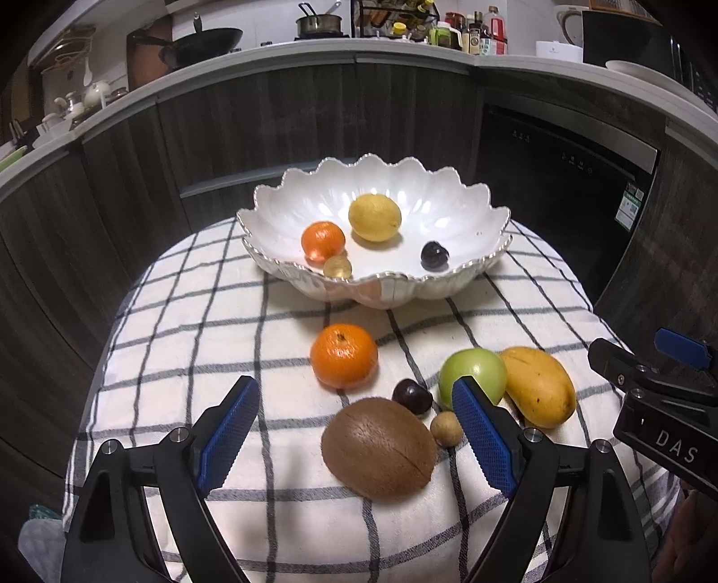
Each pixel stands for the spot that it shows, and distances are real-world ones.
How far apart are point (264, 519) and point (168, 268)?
0.328 m

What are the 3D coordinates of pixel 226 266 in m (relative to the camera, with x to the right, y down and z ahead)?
(-0.157, -0.047, 0.306)

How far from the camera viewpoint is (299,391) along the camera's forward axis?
0.639 ft

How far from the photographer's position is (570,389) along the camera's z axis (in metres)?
0.145

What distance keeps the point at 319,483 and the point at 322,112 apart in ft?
2.749

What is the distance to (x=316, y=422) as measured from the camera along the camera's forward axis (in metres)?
0.177

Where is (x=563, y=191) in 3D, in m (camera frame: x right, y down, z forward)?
(0.476, -0.260, 0.460)

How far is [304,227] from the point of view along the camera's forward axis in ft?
1.105

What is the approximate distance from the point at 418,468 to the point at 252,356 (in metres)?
0.158

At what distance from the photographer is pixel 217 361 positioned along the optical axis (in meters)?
0.211

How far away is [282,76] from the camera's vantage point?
21.52 inches

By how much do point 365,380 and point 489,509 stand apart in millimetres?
127

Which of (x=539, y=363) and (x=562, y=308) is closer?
(x=539, y=363)

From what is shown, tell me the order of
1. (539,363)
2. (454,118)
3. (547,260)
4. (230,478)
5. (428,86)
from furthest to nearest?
(454,118)
(428,86)
(547,260)
(539,363)
(230,478)

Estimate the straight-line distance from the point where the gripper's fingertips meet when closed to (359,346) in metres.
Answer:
0.053

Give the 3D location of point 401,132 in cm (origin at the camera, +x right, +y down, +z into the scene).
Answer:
(14.1, -53.2, 72.5)

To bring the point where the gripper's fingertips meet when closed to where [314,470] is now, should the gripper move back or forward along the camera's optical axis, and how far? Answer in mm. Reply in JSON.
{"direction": "forward", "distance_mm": 22}

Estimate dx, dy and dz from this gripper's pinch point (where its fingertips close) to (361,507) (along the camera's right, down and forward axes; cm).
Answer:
(0.3, 8.7, 0.3)

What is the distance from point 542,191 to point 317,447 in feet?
2.360

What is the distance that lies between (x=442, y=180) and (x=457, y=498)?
0.362 meters

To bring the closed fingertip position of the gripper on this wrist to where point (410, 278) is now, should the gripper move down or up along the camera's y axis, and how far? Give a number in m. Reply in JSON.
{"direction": "up", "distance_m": 0.052}

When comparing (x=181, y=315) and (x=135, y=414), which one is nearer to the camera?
(x=135, y=414)

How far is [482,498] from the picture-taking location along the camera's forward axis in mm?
130

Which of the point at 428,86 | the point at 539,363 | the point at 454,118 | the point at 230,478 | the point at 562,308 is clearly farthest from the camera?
the point at 454,118

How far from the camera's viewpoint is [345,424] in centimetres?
13.2

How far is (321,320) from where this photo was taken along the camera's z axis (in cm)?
24.5

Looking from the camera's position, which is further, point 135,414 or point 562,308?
point 562,308
